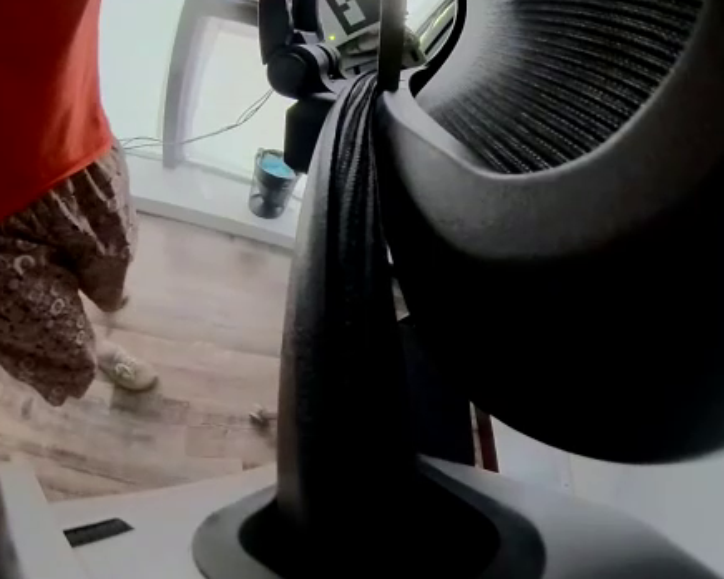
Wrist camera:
1. What's the z-distance of the surface at x=165, y=292 from the camera?
89.4cm
2. depth of the surface at x=266, y=385
89.1cm
3. depth from camera for the surface at x=206, y=450
66.3cm
4. Determine whether the surface at x=248, y=181 or the surface at x=228, y=330 is closer to the camera.
the surface at x=228, y=330
5. Find the distance between the surface at x=248, y=181 and the surface at x=161, y=224.
51.7cm
6. Along the viewing direction, how far away is the surface at x=161, y=224?
104.2cm
